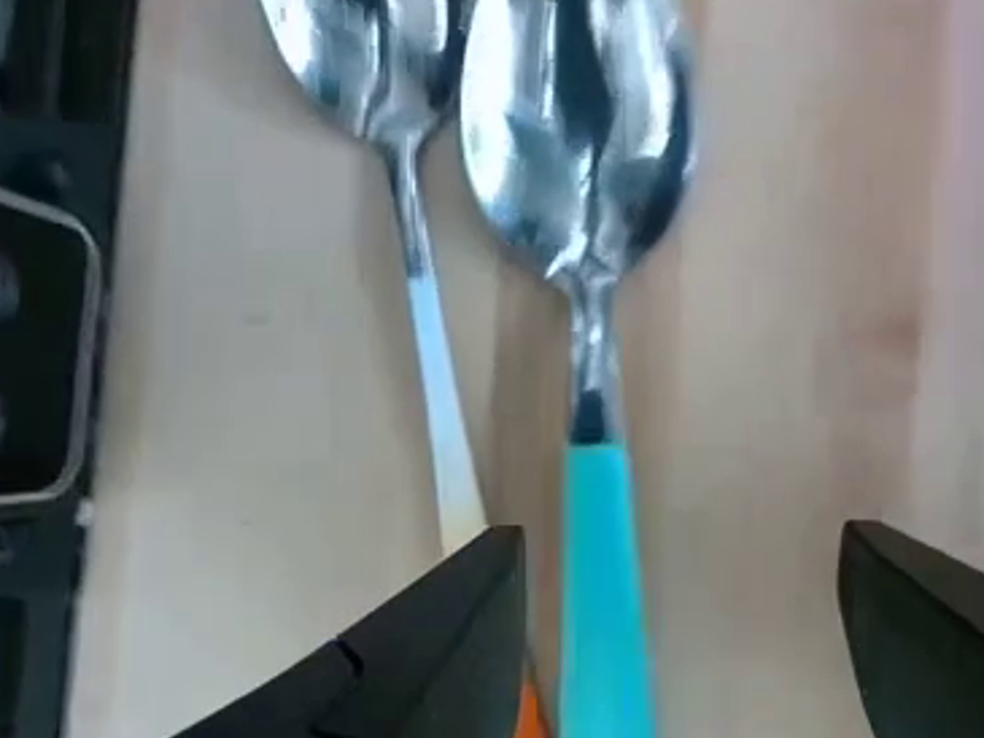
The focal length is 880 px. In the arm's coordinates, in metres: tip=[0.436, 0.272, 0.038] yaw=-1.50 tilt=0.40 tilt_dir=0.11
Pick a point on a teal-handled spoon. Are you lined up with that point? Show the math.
Teal-handled spoon: pixel (580, 265)
Spot straight below the gripper: (682, 539)
Error right in the picture: about -0.017 m
Error up in the picture: about 0.045 m
Picture right, in the arm's axes = (cos(yaw), sin(yaw)) = (cos(-1.50), sin(-1.50)) = (0.071, -0.997)
Picture up, in the arm's axes = (-sin(yaw), cos(yaw)) = (0.997, 0.071)
Move = error right * picture right + error up * picture up = -0.017 * (0.071, -0.997) + 0.045 * (0.997, 0.071) = (0.044, 0.020) m
Goal = tip + move = (0.436, 0.272) + (0.044, 0.020) = (0.480, 0.292) m
Length of the move = sqrt(0.044^2 + 0.020^2) = 0.048 m
Lined up (within 0.02 m)? 0.048 >= 0.02, so no
